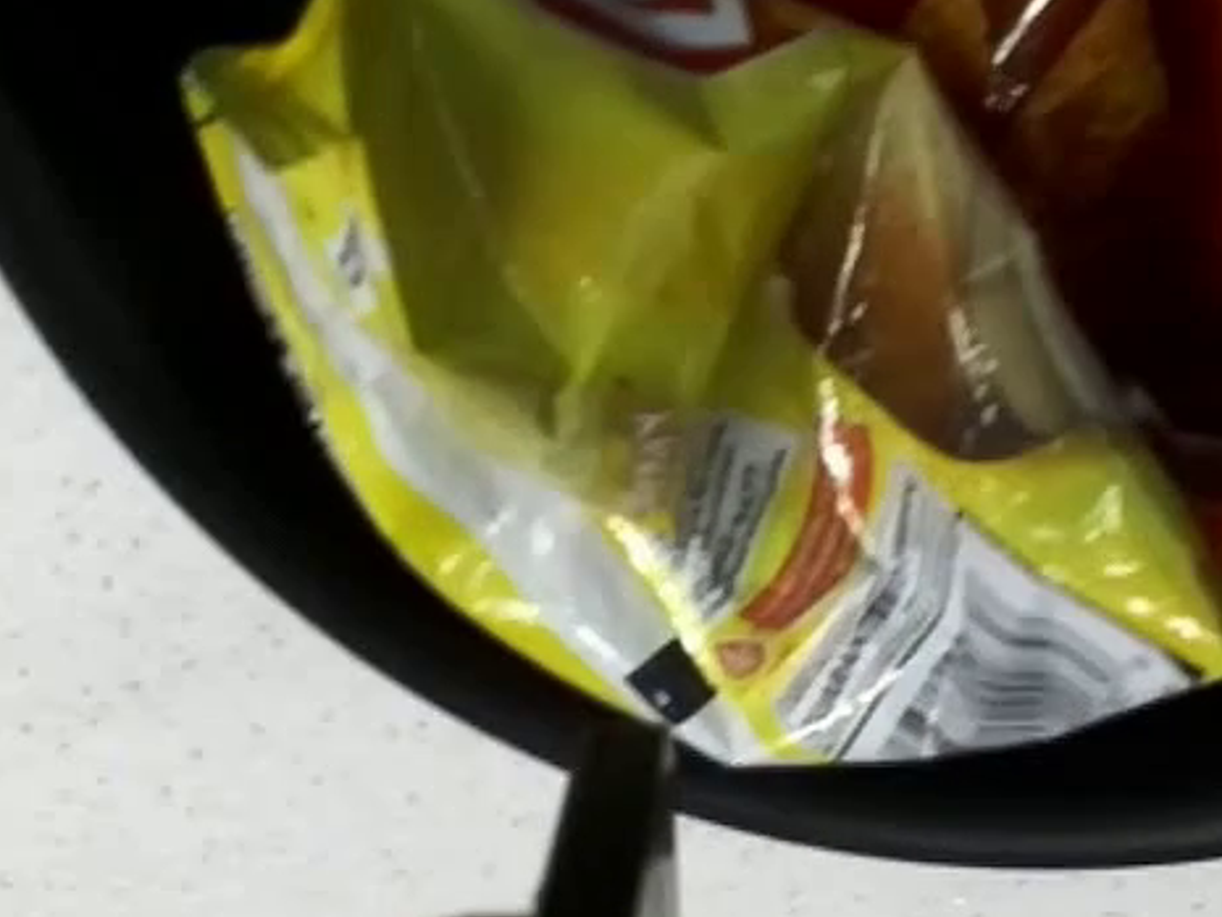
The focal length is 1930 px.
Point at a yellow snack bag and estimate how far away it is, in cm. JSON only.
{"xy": [700, 377], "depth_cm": 21.9}
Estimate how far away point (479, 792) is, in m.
0.391
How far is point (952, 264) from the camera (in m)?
0.221
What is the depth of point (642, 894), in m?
0.131
